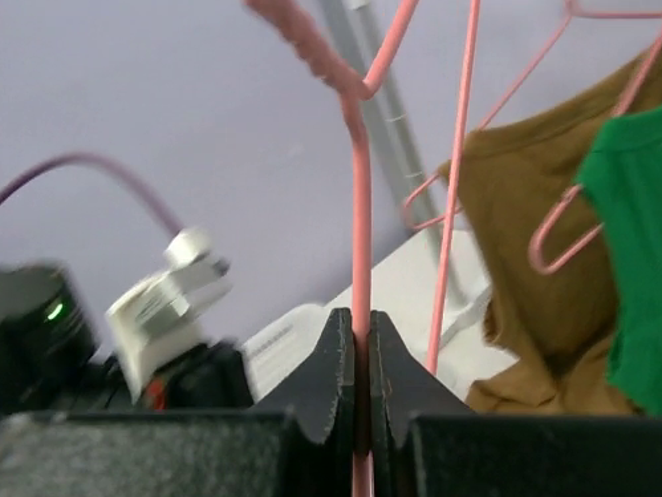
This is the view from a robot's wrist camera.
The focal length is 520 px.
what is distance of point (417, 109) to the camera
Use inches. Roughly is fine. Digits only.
38
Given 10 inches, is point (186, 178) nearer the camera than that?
No
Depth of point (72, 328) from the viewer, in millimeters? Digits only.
303
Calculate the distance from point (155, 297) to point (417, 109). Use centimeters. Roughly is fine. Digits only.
77
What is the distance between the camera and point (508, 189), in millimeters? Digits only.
459
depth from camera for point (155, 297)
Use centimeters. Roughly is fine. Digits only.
28
